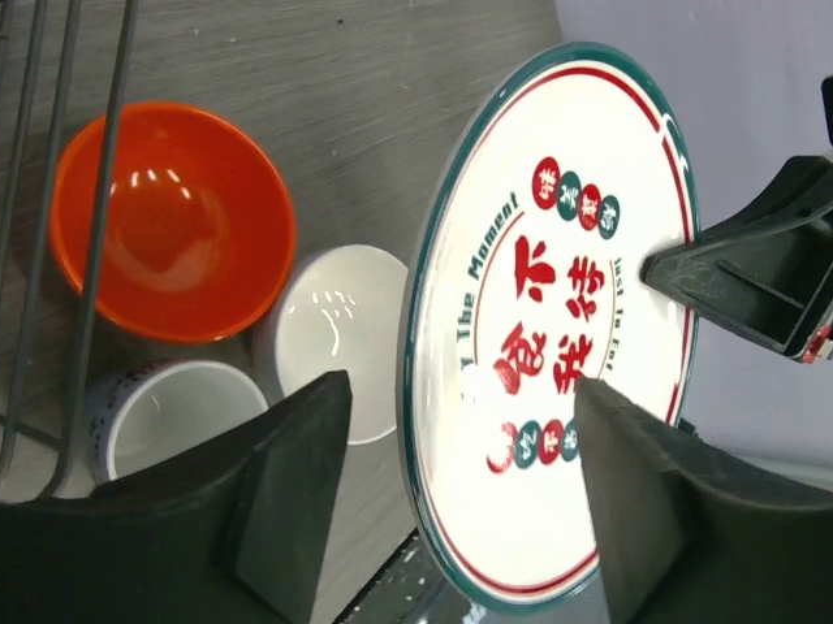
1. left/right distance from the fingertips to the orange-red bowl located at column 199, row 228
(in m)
0.139 metres to the left.
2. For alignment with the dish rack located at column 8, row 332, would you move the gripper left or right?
Left.
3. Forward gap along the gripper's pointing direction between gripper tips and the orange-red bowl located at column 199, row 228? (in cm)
14.2 centimetres.
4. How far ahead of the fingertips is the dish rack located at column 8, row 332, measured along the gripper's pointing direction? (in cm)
7.4 centimetres.
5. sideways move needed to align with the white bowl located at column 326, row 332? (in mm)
82 millimetres to the left.
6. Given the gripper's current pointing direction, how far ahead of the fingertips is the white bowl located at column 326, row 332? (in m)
0.126 metres.
